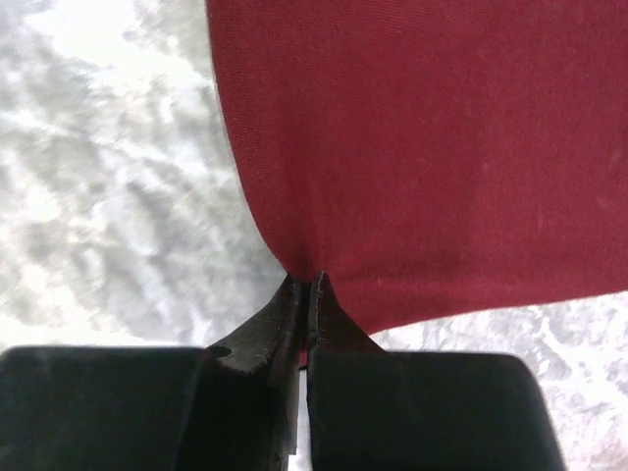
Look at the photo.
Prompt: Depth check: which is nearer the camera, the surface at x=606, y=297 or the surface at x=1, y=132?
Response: surface at x=1, y=132

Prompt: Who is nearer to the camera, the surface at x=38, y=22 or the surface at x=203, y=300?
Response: surface at x=38, y=22

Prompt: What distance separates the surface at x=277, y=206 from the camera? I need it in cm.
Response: 14.0

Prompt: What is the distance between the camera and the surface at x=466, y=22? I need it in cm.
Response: 12.2

